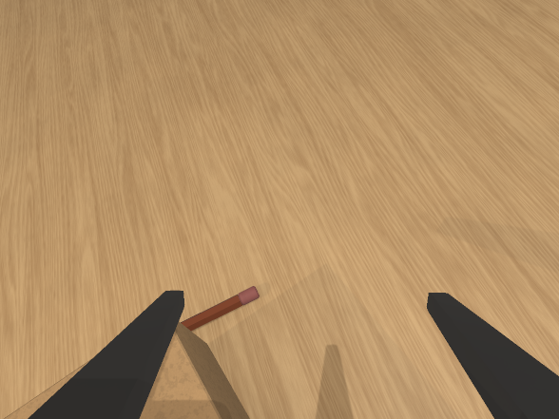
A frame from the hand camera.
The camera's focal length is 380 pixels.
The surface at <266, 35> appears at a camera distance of 42.2 centimetres.
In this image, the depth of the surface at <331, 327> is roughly 25.2 centimetres.
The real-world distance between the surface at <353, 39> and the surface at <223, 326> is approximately 31.5 centimetres.
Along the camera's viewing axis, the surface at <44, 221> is 32.5 centimetres out.
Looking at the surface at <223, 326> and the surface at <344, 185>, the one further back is the surface at <344, 185>.
